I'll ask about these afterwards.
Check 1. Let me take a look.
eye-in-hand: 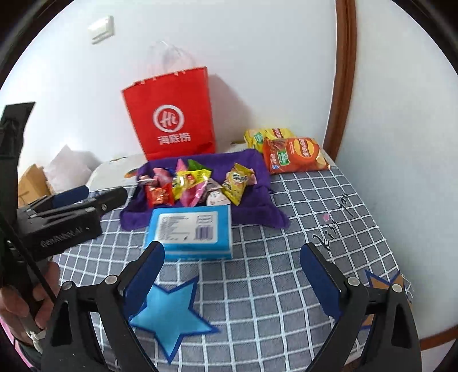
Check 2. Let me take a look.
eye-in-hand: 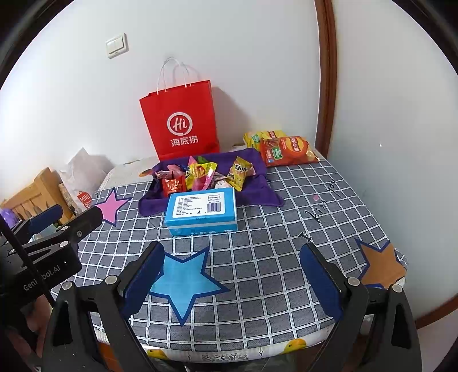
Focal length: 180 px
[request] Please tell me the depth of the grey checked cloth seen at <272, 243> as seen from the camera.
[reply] About 35.6 cm
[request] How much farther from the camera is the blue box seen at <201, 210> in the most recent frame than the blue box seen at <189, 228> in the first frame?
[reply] 6.7 cm
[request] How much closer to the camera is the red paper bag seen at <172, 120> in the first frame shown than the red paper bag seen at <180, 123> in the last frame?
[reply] 9.0 cm
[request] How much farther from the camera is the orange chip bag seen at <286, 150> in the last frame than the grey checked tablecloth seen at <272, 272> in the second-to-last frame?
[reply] 25.1 cm
